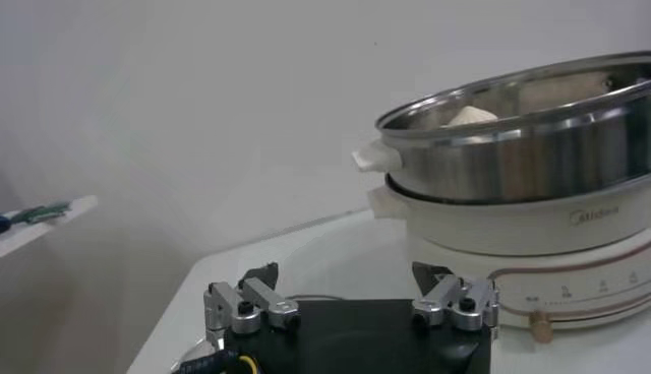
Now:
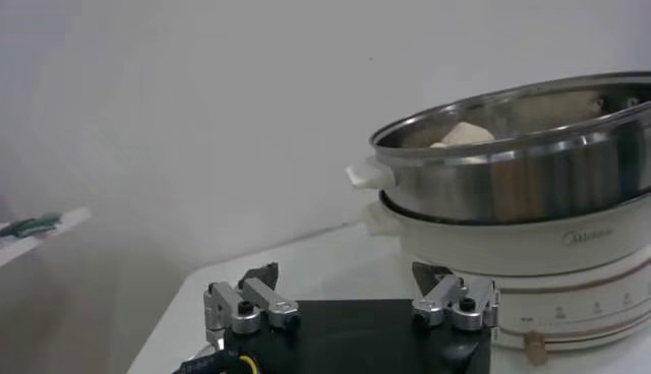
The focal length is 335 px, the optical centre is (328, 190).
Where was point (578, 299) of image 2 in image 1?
[584, 278]
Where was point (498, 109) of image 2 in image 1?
[505, 92]
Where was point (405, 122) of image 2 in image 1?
[411, 107]
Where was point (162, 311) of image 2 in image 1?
[170, 298]
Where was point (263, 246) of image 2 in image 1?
[269, 234]
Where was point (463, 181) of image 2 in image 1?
[469, 161]
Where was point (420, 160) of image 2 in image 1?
[426, 140]
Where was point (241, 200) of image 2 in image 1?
[246, 188]
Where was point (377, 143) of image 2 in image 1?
[383, 127]
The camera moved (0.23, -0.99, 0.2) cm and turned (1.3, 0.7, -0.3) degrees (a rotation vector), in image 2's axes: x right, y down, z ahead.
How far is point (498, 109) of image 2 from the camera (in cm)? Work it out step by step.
Same point in image 1: (505, 92)
Lens distortion: small
Corrected for the turn = (505, 92) rotated by (-1.3, -0.7, 0.3) degrees = (499, 102)
Parallax in y = 102 - 109 = -7 px, too small to triangulate
Depth by eye ≈ 47.4 cm
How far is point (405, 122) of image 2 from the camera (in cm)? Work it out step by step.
Same point in image 1: (411, 107)
Lens distortion: small
Corrected for the turn = (411, 107) rotated by (-1.3, -0.7, 0.3) degrees = (407, 116)
Parallax in y = 116 - 122 = -6 px, too small to triangulate
Depth by eye ≈ 46.8 cm
